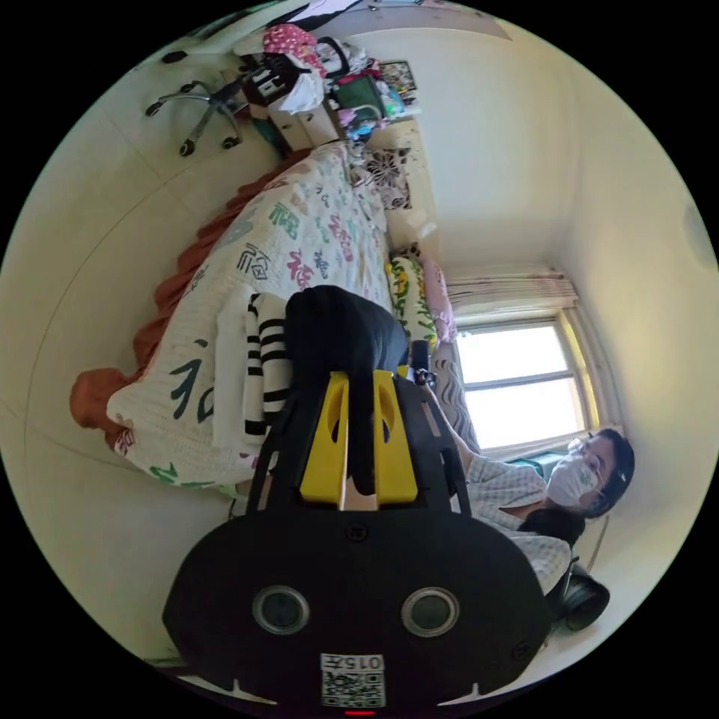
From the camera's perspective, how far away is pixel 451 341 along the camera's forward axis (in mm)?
2302

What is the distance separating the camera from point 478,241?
6.961 feet

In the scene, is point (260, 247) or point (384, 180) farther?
point (384, 180)

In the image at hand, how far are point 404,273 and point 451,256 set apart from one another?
103.3 cm

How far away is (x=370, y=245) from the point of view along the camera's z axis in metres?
1.360

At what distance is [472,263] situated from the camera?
2.405 metres

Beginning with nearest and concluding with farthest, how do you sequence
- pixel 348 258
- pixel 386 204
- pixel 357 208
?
1. pixel 348 258
2. pixel 357 208
3. pixel 386 204

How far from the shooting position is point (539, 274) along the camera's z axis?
207.4 centimetres

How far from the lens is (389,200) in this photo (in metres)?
1.596

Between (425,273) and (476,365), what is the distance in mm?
1249

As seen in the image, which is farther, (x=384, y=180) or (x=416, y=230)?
(x=416, y=230)

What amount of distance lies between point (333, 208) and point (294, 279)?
1.895 feet

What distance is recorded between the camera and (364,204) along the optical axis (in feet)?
4.226

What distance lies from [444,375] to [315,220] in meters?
1.783

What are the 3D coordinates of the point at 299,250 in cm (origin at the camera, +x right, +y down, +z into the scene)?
(-16.9, -31.5, 50.8)

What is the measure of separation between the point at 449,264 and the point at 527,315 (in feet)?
4.075

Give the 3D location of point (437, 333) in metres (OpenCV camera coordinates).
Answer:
(0.754, -0.325, 2.004)

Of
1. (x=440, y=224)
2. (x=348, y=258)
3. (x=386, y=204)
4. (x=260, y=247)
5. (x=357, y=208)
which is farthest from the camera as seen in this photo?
(x=440, y=224)

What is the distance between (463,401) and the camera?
1.857 m

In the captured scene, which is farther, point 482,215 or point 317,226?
point 482,215

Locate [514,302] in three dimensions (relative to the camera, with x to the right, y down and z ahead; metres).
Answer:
(1.882, -0.779, 2.121)

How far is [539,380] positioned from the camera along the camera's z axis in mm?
2003

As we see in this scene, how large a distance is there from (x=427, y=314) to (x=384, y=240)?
917 mm
